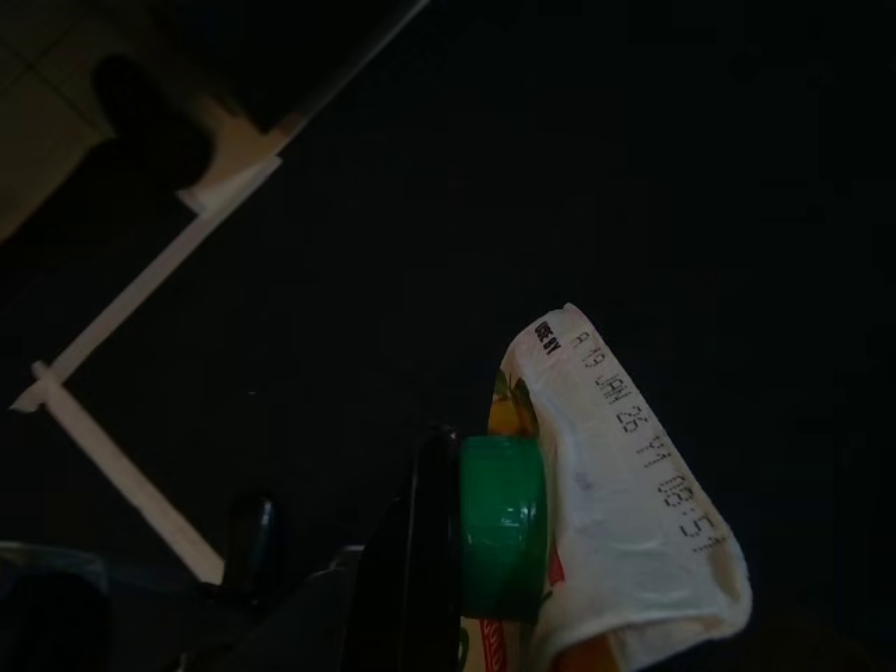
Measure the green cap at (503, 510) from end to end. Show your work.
Physical span ≈ 2.5 cm
Edge pixels: (503, 437), (503, 619)
Apparent span = 619 - 437 = 182 px
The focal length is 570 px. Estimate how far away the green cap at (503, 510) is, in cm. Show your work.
Distance = focal length × physical span / apparent span = 570 × 2.5 / 182 = 7.8 cm
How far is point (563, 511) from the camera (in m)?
0.072
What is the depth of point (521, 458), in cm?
8.4
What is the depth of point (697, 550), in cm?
6.3
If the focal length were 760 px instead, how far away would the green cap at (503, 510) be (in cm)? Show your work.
Distance = focal length × physical span / apparent span = 760 × 2.5 / 182 = 10.4 cm
